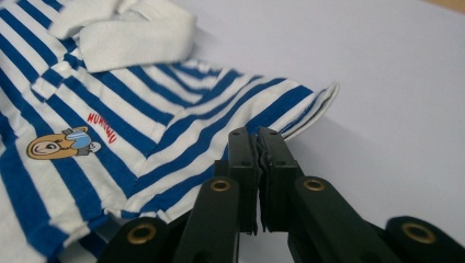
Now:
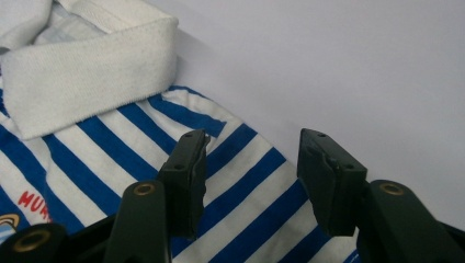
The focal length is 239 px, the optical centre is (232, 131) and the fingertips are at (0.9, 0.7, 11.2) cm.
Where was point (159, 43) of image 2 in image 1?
[184, 29]
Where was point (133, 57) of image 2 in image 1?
[166, 35]
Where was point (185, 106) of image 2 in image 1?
[196, 70]
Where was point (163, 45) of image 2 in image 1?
[186, 30]
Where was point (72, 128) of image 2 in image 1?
[123, 70]
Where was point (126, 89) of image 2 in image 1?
[159, 53]
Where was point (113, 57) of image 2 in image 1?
[154, 33]
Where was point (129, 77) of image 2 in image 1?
[162, 47]
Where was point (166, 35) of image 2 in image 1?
[188, 24]
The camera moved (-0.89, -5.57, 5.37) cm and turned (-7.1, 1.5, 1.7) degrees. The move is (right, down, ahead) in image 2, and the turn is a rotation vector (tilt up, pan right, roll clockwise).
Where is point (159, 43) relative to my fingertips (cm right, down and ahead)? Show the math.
Same point in image 1: (184, 29)
Lens distortion: small
Corrected for the turn = (184, 29) rotated by (7.1, -1.5, -1.7) degrees = (170, -7)
Disparity in y = -7 - 43 = -50 px
Pixels from centre = -7 - 131 = -138 px
Depth = (focal length * move down - pixels from centre * move ahead) / disparity = (239 * (-5.57) - (-138) * 5.37) / (-50) = (-1331.23 - (-741.06)) / (-50) = -590.17 / (-50) = 11.8 cm
Right of the camera = (x - centre x) * depth / focal length = (159 - 232) * 11.8 / 239 = -3.6 cm
Down from the camera = (y - centre y) * depth / focal length = (43 - 131) * 11.8 / 239 = -4.3 cm
Offset = (right, down, depth) - fingertips = (-3.6, -4.3, 11.8) - (0.9, 0.7, 11.2) = (-4.5, -5.0, 0.6) cm
If I closed now, would that point be between the fingertips? no
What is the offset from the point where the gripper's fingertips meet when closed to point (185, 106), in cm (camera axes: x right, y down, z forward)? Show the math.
Same point in image 1: (196, 70)
Lens distortion: small
Corrected for the turn = (196, 70) rotated by (7.1, -1.5, -1.7) degrees = (186, 38)
Disparity in y = 38 - 106 = -68 px
Pixels from centre = 38 - 131 = -93 px
Depth = (focal length * move down - pixels from centre * move ahead) / disparity = (239 * (-5.57) - (-93) * 5.37) / (-68) = (-1331.23 - (-499.41)) / (-68) = -831.82 / (-68) = 12.2 cm
Right of the camera = (x - centre x) * depth / focal length = (185 - 232) * 12.2 / 239 = -2.4 cm
Down from the camera = (y - centre y) * depth / focal length = (106 - 131) * 12.2 / 239 = -1.3 cm
Offset = (right, down, depth) - fingertips = (-2.4, -1.3, 12.2) - (0.9, 0.7, 11.2) = (-3.3, -2.0, 1.0) cm
If I closed now, would that point be between the fingertips? no
